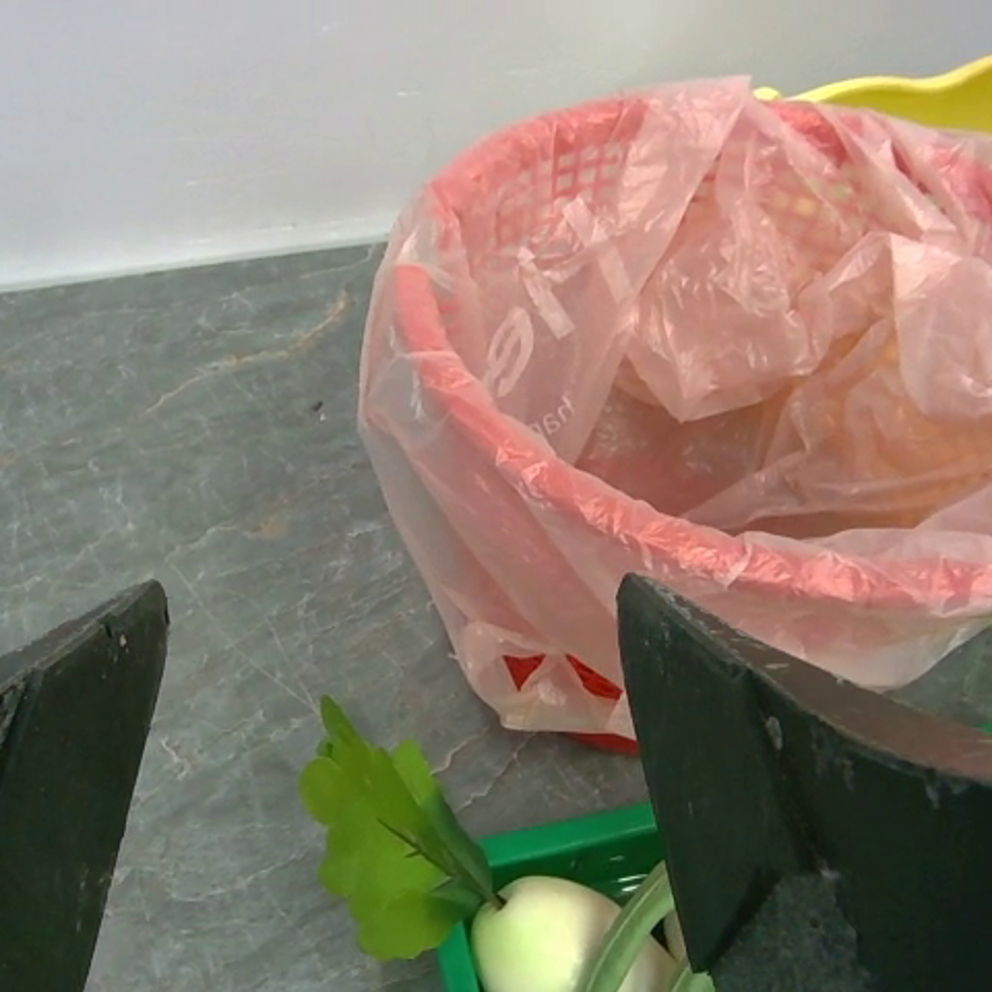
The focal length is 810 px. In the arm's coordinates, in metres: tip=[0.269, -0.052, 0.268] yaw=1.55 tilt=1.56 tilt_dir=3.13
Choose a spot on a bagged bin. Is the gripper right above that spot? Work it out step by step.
Bagged bin: at (720, 311)
Spot straight below the gripper: (405, 852)
Error right in the picture ~ 0.136 m
Error up in the picture ~ 0.199 m
Picture right, in the arm's axes = (cos(yaw), sin(yaw)) = (cos(1.55), sin(1.55)) = (0.021, 1.000)
Picture up, in the arm's axes = (-sin(yaw), cos(yaw)) = (-1.000, 0.021)
Move = error right * picture right + error up * picture up = 0.136 * (0.021, 1.000) + 0.199 * (-1.000, 0.021) = (-0.196, 0.140) m
Goal = tip + move = (0.269, -0.052) + (-0.196, 0.140) = (0.073, 0.088) m
Distance to move = sqrt((-0.196)**2 + 0.140**2) = 0.241 m
Lined up (within 0.02 m)? 0.241 >= 0.02, so no
